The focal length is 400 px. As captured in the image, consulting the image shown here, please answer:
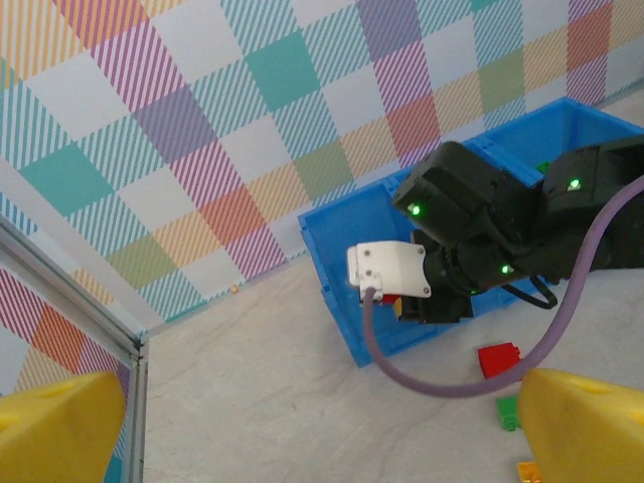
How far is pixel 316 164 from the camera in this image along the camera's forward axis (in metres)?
0.670

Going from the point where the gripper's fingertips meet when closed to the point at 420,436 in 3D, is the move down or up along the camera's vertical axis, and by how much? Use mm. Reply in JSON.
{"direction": "down", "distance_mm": 181}

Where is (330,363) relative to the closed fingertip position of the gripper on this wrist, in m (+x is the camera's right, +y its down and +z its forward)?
(0.019, 0.132, 0.453)

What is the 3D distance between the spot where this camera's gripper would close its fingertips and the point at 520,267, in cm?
24.8

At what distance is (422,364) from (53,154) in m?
0.569

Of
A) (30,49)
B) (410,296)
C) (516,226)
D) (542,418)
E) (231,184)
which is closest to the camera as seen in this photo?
(542,418)

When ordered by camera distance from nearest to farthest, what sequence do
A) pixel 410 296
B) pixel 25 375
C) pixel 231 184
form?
pixel 410 296
pixel 25 375
pixel 231 184

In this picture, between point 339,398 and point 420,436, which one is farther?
point 339,398

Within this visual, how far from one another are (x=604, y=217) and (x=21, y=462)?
276 millimetres

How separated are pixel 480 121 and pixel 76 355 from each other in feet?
2.610

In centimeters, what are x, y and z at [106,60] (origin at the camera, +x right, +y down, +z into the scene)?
(-26.8, -23.2, 49.9)

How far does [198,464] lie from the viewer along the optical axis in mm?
505

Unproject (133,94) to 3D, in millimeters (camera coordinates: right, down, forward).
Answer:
(-247, -201, 529)

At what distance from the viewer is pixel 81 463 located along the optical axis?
0.256ft

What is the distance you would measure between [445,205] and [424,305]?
0.414ft

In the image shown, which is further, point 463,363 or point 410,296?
point 463,363

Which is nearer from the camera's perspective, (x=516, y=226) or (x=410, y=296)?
(x=516, y=226)

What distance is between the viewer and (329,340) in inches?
22.60

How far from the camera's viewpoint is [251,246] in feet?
2.362

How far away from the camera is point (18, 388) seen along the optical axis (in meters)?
0.489

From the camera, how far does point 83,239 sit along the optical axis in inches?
24.35

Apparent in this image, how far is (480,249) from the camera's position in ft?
1.038

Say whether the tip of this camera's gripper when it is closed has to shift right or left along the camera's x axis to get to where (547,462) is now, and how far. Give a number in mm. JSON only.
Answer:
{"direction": "right", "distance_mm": 49}

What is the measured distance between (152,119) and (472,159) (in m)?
0.448

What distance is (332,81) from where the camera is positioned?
0.601m

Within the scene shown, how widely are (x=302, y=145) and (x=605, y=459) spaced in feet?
2.014

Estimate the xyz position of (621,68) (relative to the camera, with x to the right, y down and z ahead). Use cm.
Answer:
(58.4, -33.4, 75.0)
